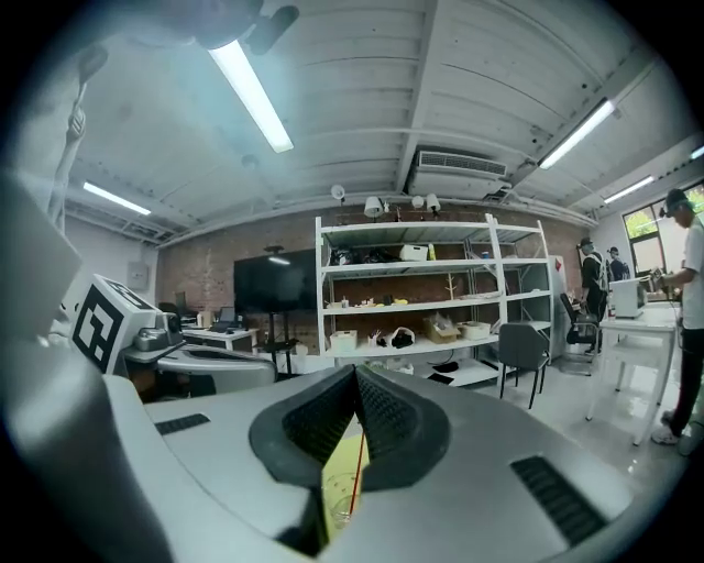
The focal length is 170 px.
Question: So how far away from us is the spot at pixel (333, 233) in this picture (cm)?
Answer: 176.5 centimetres

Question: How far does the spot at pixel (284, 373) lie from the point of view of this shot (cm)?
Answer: 217.0 centimetres

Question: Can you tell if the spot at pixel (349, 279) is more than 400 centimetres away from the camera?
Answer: No

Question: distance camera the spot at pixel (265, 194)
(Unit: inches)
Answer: 89.9 inches

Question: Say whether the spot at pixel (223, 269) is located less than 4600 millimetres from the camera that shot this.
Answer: Yes

